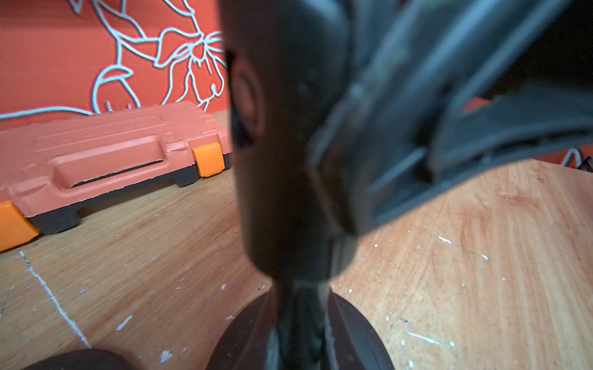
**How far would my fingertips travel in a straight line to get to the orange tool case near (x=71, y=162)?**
about 28.2 cm

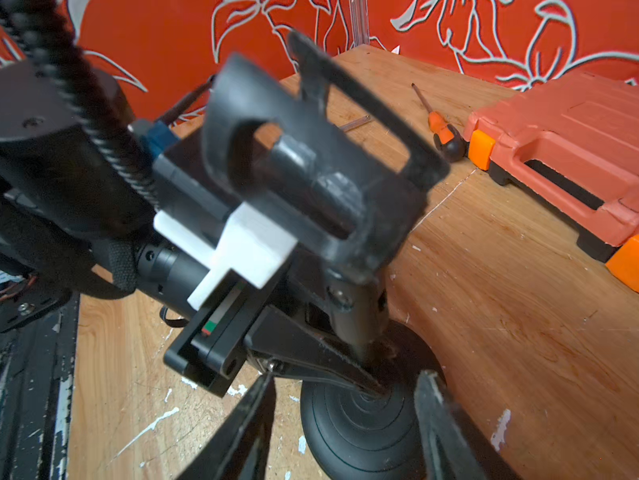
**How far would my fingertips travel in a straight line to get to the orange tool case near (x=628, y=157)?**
about 32.9 cm

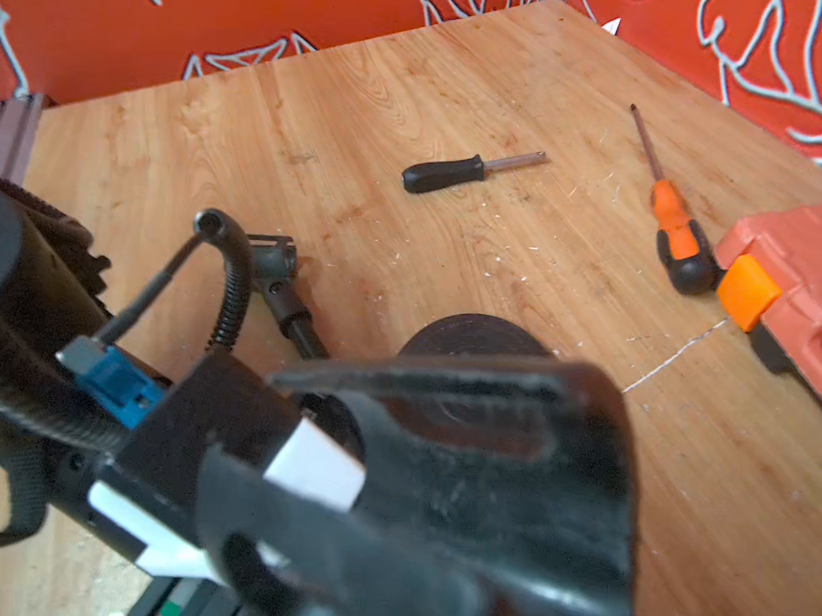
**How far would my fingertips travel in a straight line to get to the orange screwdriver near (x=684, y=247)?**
about 30.1 cm

